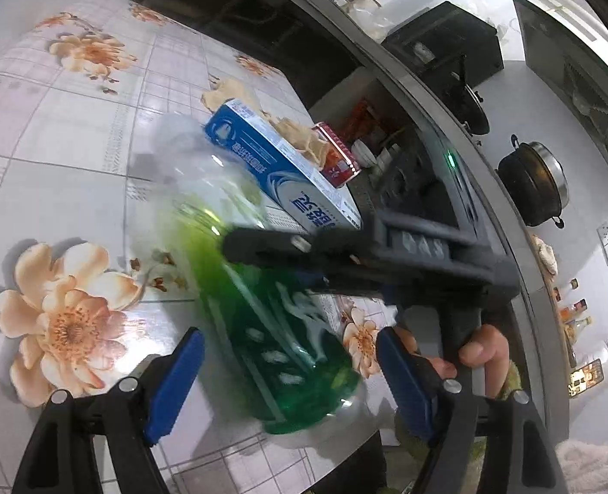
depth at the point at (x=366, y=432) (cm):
21.2
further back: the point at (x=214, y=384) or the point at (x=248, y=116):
point at (x=248, y=116)
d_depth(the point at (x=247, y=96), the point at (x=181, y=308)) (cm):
22.1
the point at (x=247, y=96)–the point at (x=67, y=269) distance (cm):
37.0
